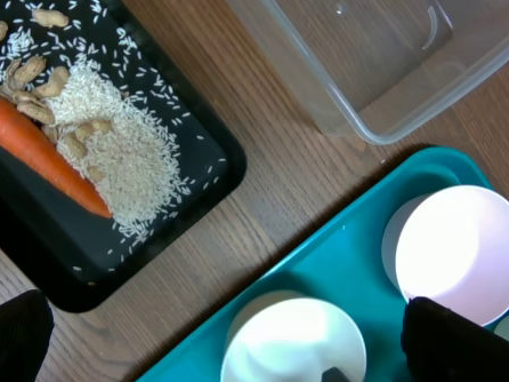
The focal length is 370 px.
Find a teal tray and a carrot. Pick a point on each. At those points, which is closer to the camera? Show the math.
Teal tray: at (332, 270), depth ≈ 33.6 cm
Carrot: at (5, 126), depth ≈ 27.9 cm
Compare the depths: 27.9 < 33.6
Answer: carrot
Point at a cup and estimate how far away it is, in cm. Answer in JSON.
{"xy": [457, 246], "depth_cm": 33.3}
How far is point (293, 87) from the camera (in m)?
0.321
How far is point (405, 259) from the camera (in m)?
0.326
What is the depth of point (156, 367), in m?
0.318
